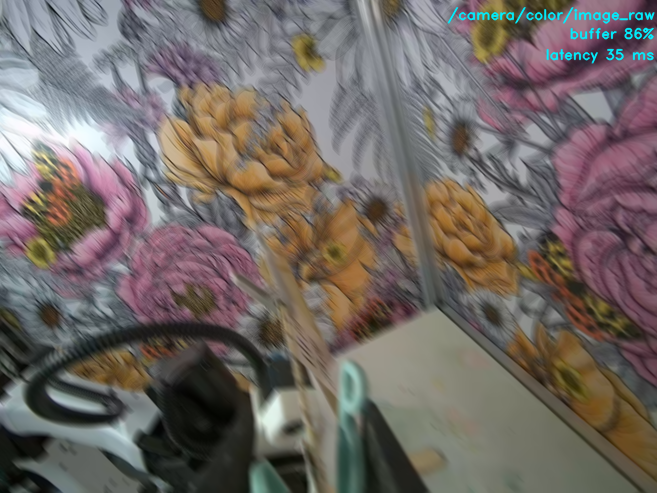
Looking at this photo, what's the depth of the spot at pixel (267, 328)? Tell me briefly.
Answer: Estimated at 728 millimeters.
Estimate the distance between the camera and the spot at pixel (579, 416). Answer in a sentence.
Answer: That's 487 millimeters.
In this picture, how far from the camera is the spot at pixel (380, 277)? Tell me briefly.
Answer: About 767 millimeters.
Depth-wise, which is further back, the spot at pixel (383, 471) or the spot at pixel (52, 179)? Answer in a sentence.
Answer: The spot at pixel (52, 179) is the farther one.
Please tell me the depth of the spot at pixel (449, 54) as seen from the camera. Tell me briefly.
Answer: Estimated at 451 millimeters.
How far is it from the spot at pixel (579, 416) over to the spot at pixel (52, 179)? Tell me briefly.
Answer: Best guess: 1048 millimeters.
